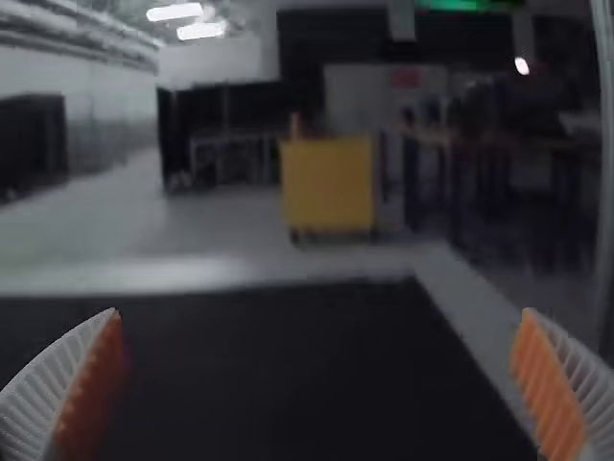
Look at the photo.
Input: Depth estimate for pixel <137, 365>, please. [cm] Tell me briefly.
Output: Close to 65.1 cm.
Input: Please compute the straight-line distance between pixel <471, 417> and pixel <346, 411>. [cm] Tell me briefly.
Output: Just about 13.1 cm.
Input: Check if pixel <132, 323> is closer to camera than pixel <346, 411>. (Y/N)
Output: N
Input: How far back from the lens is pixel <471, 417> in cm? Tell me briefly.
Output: 48.8 cm from the camera.
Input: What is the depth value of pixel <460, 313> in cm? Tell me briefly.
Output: Looks like 77.1 cm.
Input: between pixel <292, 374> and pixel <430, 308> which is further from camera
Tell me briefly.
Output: It would be pixel <430, 308>.
